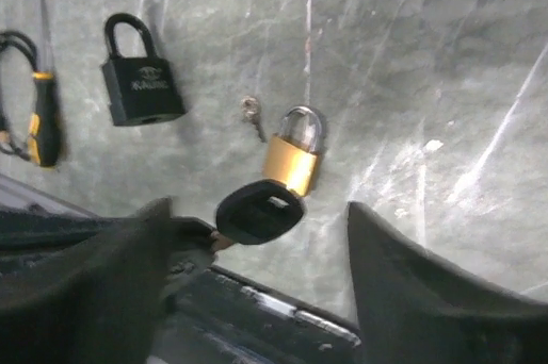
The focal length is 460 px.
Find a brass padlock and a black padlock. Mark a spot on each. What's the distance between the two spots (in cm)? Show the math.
Brass padlock: pixel (293, 153), depth ≈ 30.3 cm
Black padlock: pixel (139, 83), depth ≈ 34.2 cm
Difference across the image ≈ 12.4 cm
Depth difference = 34.2 - 30.3 = 3.9 cm
Distance = sqrt(difference across the image^2 + depth difference^2) = sqrt(12.4^2 + 3.9^2) = 13.0 cm
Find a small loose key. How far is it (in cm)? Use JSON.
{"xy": [251, 111], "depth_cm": 33.0}
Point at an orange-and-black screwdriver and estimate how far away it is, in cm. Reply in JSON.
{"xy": [41, 106], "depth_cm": 47.8}
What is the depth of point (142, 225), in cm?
11.5
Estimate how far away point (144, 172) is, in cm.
42.6
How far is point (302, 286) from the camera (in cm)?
33.9
